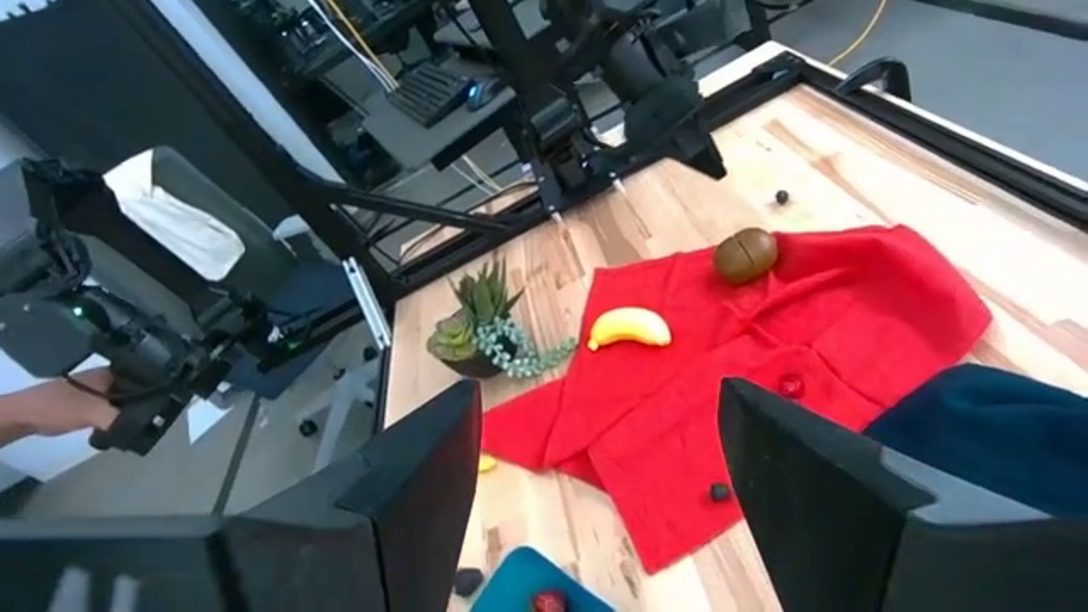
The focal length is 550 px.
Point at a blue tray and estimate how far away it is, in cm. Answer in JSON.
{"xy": [527, 575], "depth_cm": 42.9}
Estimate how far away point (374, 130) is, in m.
1.481
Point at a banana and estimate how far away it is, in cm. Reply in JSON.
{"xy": [624, 323], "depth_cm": 59.1}
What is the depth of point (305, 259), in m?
1.975
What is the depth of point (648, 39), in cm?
45.1
